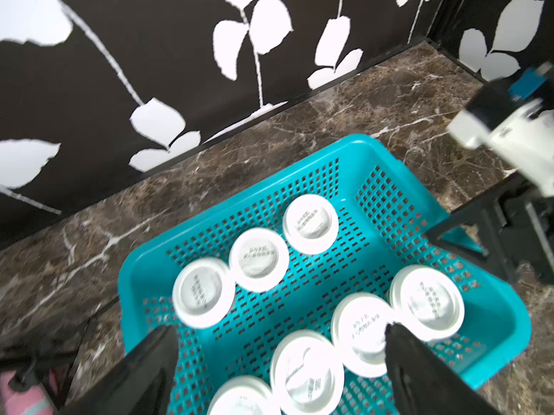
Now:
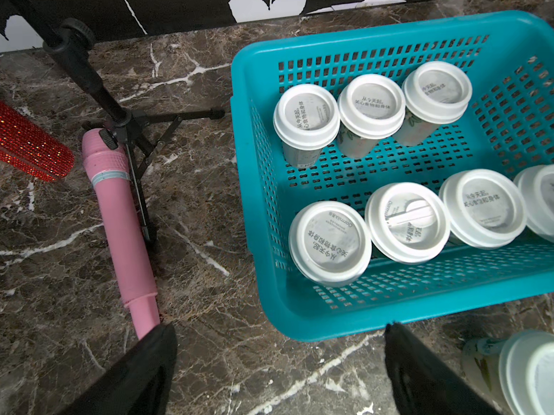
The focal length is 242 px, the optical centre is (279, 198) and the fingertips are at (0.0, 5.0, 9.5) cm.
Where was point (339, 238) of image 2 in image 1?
out of view
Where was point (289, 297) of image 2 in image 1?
out of view
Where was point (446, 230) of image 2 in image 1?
[338, 377]
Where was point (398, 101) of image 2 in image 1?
[277, 245]
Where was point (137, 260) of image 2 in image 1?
out of view
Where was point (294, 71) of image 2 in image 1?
[184, 249]
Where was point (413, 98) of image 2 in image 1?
[291, 236]
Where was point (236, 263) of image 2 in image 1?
out of view
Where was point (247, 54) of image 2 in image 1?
[132, 261]
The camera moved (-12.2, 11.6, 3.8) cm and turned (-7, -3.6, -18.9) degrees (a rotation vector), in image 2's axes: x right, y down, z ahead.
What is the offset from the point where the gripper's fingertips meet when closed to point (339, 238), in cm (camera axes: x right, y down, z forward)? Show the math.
Same point in image 1: out of view, so can't triangulate
Estimated depth ≈ 20.8 cm
Right of the camera = (x - centre x) × depth / focal length = (339 - 279) × 20.8 / 242 = 5.2 cm
Down from the camera = (y - centre y) × depth / focal length = (238 - 198) × 20.8 / 242 = 3.4 cm
Offset = (right, down, depth) - fingertips = (5.2, 3.4, 20.8) - (0.0, 5.0, 9.5) = (5.2, -1.6, 11.3) cm
If I closed now, would that point be between the fingertips? no
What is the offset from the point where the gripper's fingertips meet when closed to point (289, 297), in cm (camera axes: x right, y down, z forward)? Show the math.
Same point in image 1: out of view, so can't triangulate
Estimated depth ≈ 18.3 cm
Right of the camera ≈ 0.8 cm
Down from the camera ≈ 7.1 cm
Offset = (right, down, depth) - fingertips = (0.8, 7.1, 18.3) - (0.0, 5.0, 9.5) = (0.8, 2.1, 8.8) cm
If I closed now, would that point be between the fingertips? no
